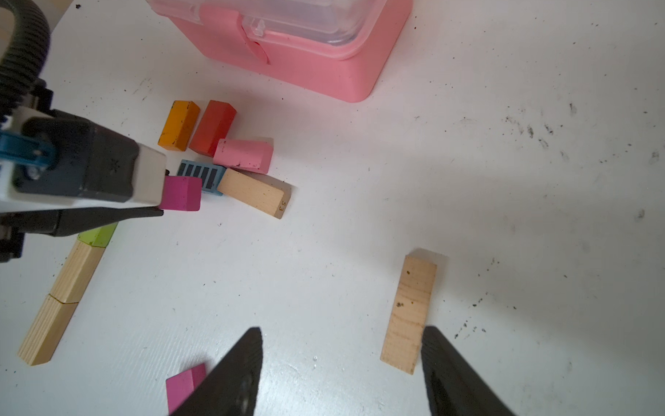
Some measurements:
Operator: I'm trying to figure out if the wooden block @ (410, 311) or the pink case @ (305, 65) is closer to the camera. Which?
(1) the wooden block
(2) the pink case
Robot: (1) the wooden block
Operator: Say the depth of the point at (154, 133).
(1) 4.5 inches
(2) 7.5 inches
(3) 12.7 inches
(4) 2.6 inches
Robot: (3) 12.7 inches
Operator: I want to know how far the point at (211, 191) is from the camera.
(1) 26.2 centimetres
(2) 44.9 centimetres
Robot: (1) 26.2 centimetres
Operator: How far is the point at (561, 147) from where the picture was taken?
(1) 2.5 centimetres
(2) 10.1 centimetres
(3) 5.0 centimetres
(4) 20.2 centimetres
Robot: (4) 20.2 centimetres
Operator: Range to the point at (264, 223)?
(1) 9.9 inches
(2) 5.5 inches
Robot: (1) 9.9 inches
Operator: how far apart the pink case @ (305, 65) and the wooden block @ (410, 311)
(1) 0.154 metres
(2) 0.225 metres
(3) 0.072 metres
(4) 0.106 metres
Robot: (2) 0.225 metres
